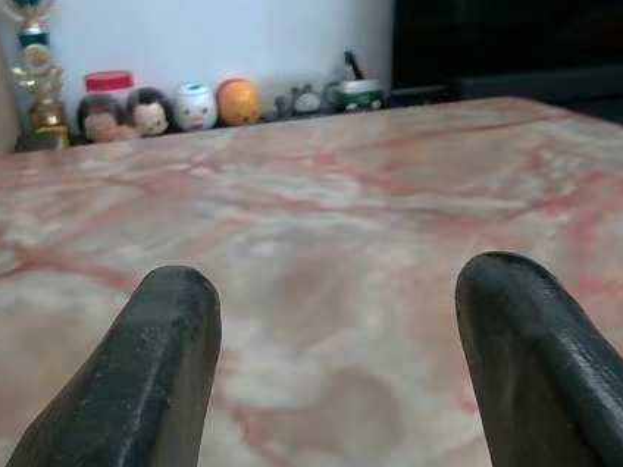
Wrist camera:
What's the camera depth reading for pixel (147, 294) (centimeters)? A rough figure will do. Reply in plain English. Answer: Roughly 9 cm.
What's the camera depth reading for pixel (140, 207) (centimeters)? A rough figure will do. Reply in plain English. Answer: Roughly 53 cm.
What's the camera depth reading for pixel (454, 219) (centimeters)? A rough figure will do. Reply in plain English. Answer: Roughly 49 cm.
